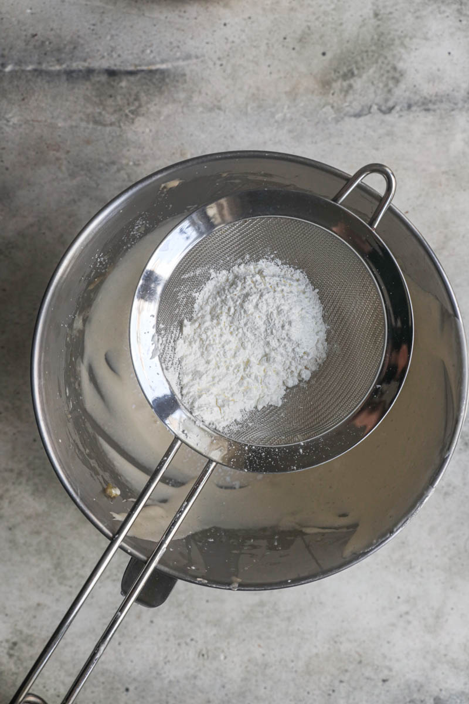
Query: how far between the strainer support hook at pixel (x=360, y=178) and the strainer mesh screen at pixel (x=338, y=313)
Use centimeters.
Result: ~8.3 centimeters
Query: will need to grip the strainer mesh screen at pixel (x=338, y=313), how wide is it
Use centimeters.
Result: ~13.2 centimeters
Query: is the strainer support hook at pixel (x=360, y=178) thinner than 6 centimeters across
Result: Yep
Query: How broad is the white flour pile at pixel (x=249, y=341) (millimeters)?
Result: ~77 millimeters
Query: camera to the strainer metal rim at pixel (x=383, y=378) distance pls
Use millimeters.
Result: ~420 millimeters
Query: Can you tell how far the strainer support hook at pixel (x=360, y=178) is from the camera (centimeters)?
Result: ~38.5 centimeters
